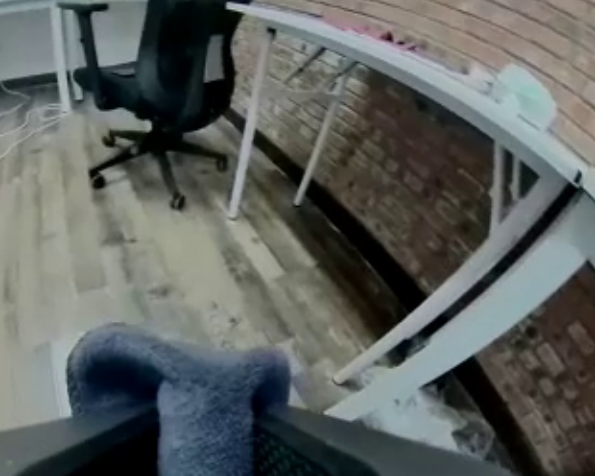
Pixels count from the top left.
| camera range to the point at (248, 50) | 1.552 meters |
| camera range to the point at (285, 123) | 1.476 meters |
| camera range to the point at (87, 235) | 0.849 meters |
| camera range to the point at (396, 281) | 1.150 meters |
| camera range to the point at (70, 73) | 1.398 meters |
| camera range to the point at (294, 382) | 0.766 meters |
